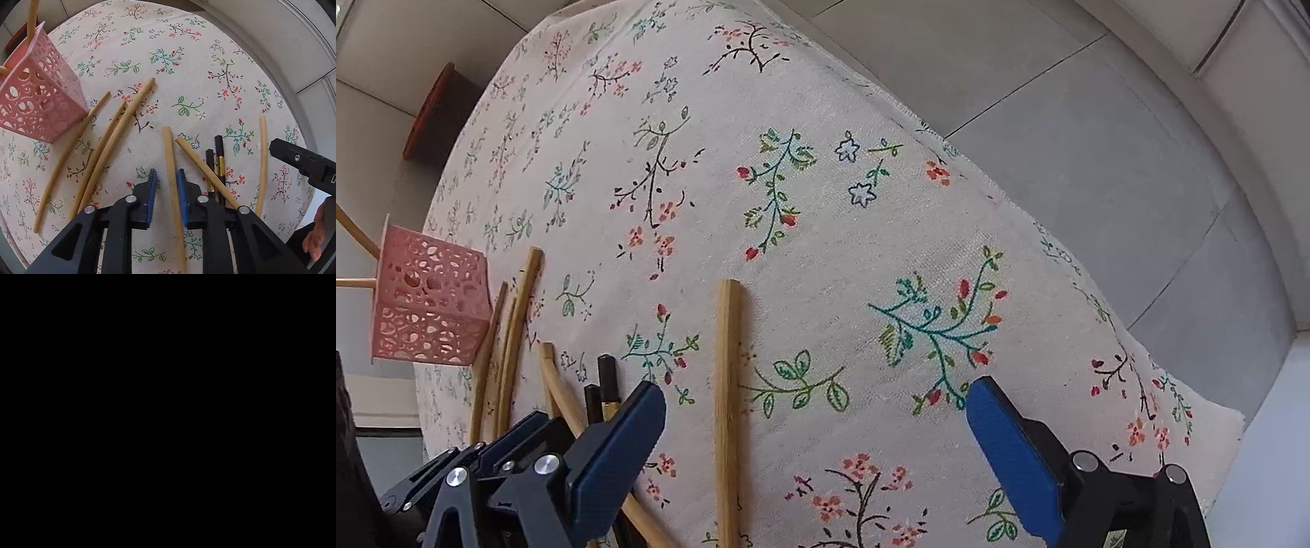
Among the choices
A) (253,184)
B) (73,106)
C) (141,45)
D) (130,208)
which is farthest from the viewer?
(141,45)

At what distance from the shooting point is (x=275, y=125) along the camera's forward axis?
0.146m

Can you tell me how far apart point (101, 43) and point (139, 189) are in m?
0.211

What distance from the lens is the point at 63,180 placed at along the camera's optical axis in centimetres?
11.5

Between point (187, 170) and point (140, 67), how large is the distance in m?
0.129

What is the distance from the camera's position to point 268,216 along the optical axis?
0.120m

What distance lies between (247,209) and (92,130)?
0.153 m

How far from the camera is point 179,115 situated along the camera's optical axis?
0.453ft

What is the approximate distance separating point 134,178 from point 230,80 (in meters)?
0.164

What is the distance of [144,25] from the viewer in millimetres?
169

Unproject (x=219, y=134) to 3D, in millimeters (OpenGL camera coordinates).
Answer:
(55, 3, -137)

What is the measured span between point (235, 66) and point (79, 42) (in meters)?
0.258

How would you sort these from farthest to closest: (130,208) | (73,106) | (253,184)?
(253,184) > (73,106) > (130,208)

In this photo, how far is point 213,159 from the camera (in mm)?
127

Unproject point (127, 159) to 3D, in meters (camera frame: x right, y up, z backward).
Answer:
(-0.039, -0.022, -0.126)

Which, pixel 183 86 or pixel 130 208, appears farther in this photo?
pixel 183 86

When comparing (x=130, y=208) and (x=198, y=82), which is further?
(x=198, y=82)

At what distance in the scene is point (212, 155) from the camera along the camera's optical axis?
0.127 meters

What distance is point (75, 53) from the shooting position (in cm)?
14.8

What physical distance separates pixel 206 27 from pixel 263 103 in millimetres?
166

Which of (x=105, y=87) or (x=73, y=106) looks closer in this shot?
(x=73, y=106)

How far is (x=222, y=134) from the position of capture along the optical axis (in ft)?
0.451

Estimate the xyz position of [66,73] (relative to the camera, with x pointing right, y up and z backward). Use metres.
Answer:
(-0.103, 0.065, -0.097)
